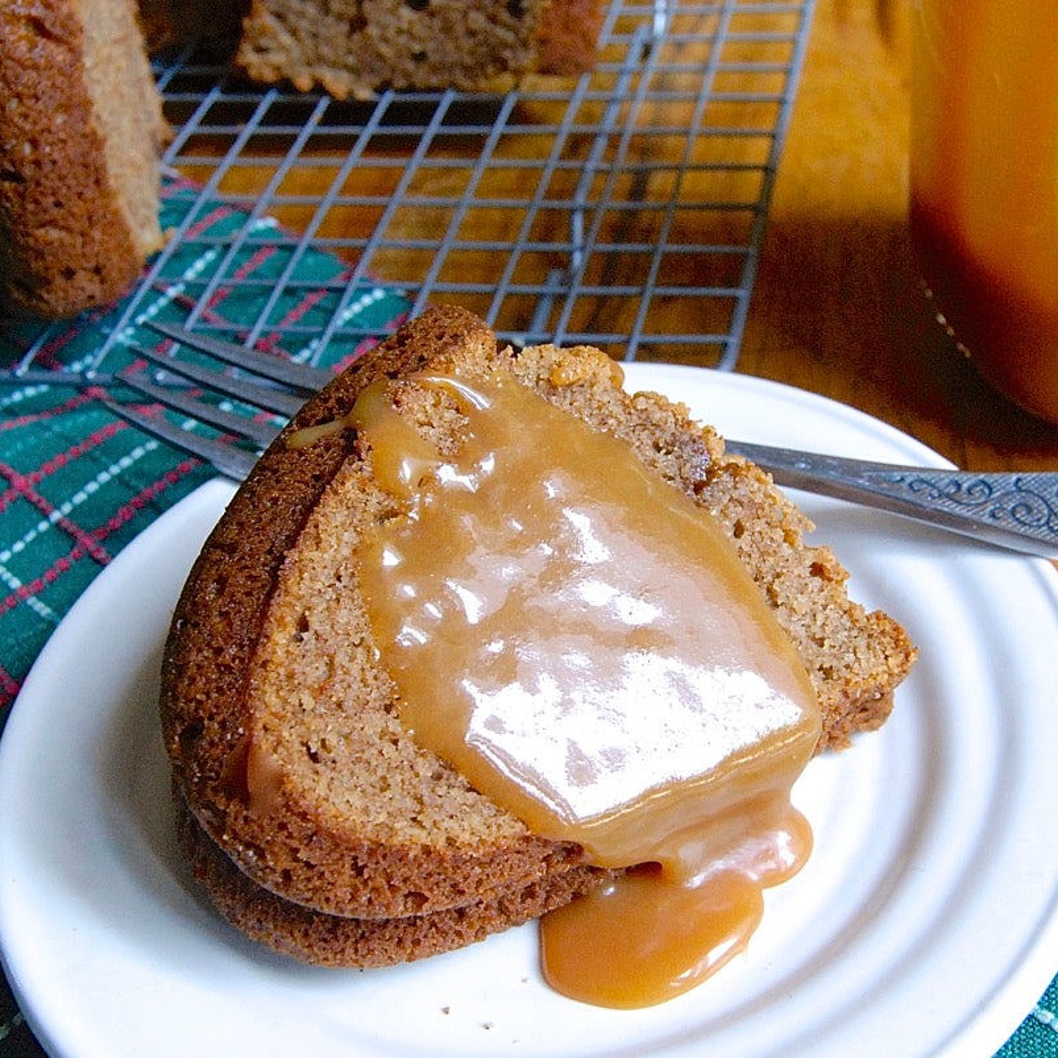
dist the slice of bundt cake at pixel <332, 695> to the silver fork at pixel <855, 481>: 9.9 centimetres
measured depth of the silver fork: 35.9 centimetres
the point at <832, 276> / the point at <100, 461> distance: 15.4 centimetres
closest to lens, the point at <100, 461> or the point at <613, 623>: The point at <613, 623>
